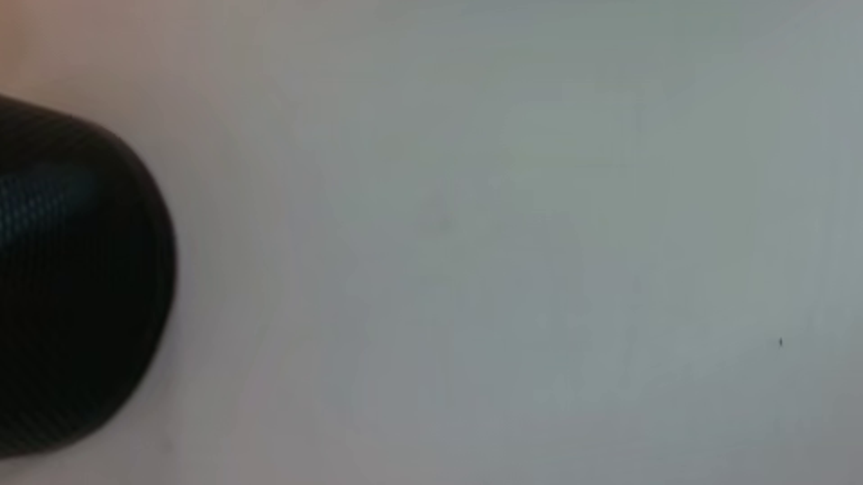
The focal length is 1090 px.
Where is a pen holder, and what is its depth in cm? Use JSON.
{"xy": [45, 296], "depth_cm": 20.5}
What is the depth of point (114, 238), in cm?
22.3
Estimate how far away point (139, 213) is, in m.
0.232
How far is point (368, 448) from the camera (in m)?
0.224
